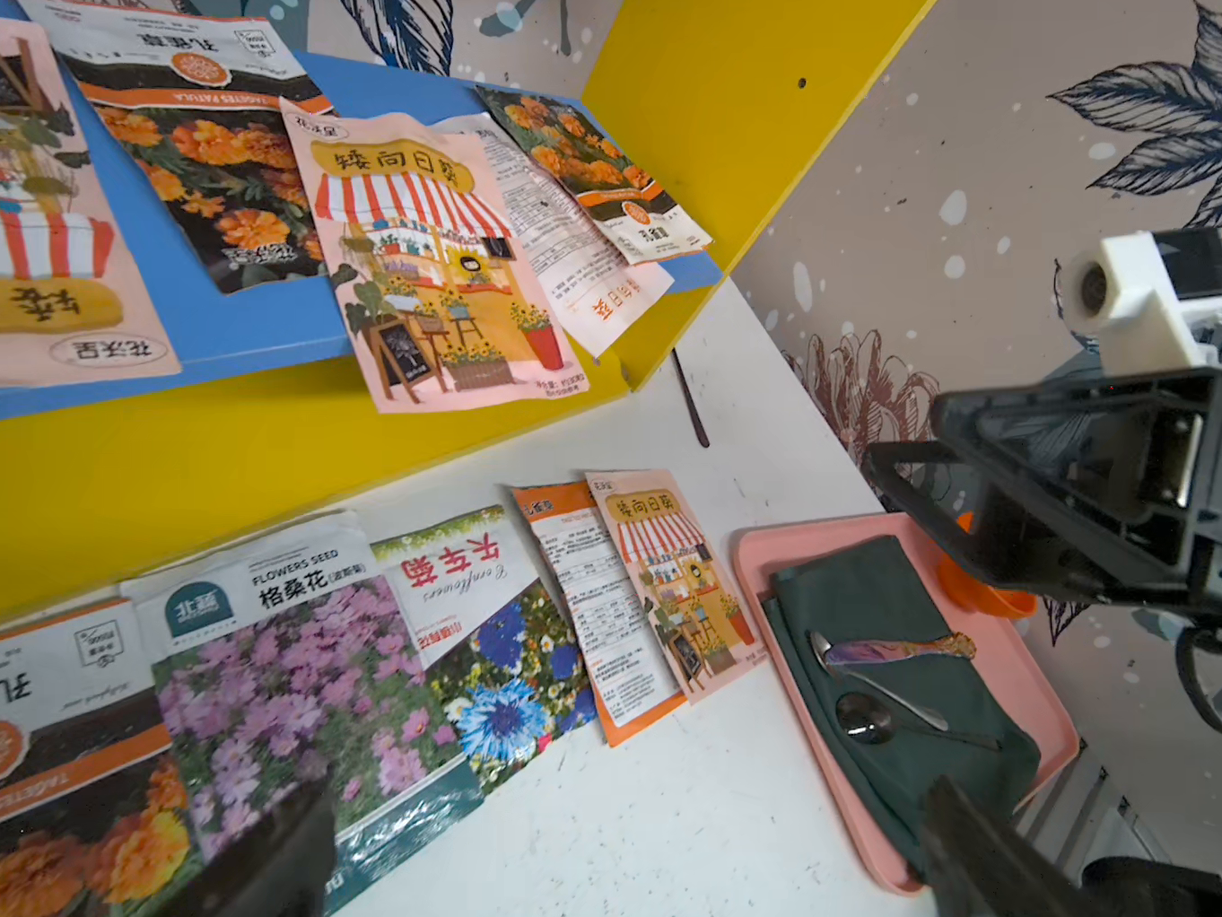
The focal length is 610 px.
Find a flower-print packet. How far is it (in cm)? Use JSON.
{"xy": [290, 676], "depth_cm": 30.0}
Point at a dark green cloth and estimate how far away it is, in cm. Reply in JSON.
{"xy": [846, 597], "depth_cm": 56.3}
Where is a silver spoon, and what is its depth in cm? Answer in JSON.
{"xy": [929, 716], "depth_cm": 53.3}
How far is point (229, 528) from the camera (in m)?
0.324
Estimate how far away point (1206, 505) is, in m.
0.182
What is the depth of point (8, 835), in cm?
22.9
